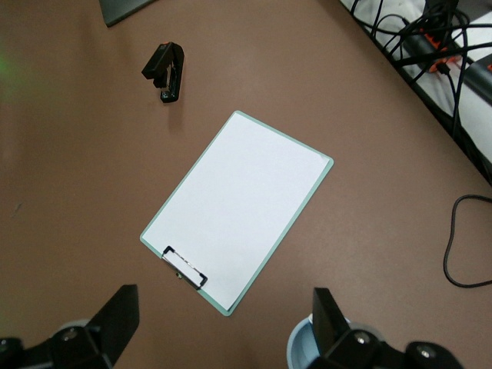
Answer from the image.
<question>depth from camera for the clipboard
Use m. Roughly is fine. Number only.</question>
<answer>0.51</answer>
<question>Actual length of the clipboard, please. Use m. Roughly is fine. Number only.</question>
<answer>0.31</answer>
